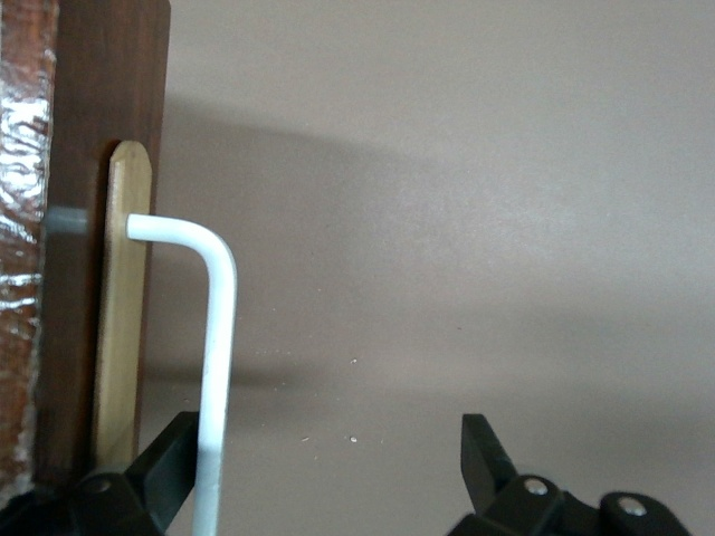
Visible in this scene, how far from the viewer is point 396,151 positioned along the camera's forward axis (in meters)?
0.284

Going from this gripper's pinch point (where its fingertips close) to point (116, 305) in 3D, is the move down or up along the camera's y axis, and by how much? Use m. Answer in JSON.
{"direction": "up", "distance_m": 0.053}

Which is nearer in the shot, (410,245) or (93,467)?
(93,467)

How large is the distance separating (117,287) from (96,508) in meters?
0.060

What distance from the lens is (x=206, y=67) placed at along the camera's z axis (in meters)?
0.265

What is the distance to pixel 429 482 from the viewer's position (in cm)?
30.1

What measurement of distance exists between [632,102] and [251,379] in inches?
12.81

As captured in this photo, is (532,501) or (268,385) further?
(268,385)

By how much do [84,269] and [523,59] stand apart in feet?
0.960

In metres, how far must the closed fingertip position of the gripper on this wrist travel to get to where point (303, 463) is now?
0.143

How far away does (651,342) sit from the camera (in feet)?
1.040

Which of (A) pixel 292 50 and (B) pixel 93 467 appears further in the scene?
(A) pixel 292 50

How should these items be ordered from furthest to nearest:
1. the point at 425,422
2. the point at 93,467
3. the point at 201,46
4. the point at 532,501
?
the point at 425,422 → the point at 201,46 → the point at 93,467 → the point at 532,501

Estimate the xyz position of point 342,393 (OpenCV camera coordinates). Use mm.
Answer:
(-12, 81, 289)

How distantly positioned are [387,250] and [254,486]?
0.179m

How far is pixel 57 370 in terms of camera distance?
106mm

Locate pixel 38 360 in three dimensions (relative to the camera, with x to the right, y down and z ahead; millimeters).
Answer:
(-73, 20, 97)

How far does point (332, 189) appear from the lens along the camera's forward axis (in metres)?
0.280

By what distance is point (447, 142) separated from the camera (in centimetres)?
28.8

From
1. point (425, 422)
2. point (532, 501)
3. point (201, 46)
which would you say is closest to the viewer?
point (532, 501)

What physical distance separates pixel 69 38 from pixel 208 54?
0.187 metres

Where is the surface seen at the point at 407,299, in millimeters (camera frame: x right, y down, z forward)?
(31, 18, 291)

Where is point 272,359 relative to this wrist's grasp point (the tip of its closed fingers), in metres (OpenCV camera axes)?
(-0.048, -0.006, 0.117)

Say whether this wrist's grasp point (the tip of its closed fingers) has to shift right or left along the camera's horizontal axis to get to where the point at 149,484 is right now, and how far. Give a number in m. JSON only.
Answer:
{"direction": "left", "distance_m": 0.045}

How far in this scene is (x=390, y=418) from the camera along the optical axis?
0.966 feet

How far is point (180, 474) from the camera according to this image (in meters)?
0.129

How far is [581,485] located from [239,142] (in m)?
0.341
